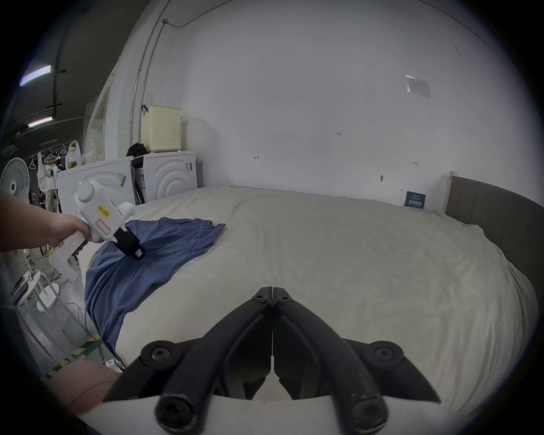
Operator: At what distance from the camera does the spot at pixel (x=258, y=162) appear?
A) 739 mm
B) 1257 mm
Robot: B
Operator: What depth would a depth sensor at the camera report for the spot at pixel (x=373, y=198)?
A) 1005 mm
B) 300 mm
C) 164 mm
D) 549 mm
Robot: A
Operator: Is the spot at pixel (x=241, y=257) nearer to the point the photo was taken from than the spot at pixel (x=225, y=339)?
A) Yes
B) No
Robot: B
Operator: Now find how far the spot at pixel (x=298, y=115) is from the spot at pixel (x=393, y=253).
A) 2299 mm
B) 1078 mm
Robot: B
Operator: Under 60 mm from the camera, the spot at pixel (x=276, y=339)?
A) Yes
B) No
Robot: B
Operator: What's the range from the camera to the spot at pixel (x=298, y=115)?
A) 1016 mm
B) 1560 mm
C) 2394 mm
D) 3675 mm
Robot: A
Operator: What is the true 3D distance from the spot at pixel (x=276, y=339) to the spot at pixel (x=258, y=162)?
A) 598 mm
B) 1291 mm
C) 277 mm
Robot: B
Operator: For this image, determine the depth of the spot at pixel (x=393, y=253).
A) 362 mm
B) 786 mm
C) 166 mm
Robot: A
